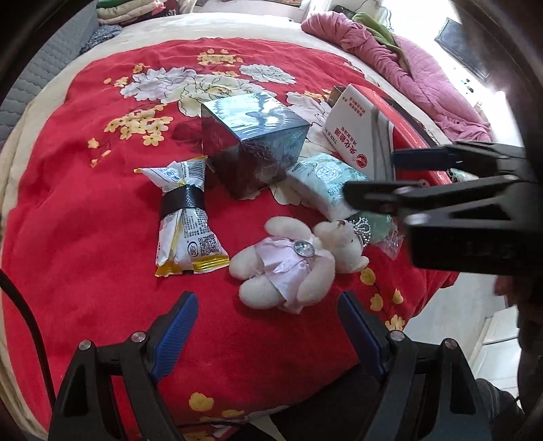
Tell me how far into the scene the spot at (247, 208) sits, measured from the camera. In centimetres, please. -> 19.4 centimetres
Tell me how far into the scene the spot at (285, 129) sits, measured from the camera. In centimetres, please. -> 15.3 centimetres
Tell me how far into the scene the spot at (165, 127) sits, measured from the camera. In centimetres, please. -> 19.9 centimetres
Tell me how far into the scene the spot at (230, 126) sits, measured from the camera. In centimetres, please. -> 14.3 centimetres
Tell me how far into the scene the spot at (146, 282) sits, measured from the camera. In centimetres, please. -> 13.3 centimetres
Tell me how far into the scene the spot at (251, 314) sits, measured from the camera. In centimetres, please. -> 14.1 centimetres
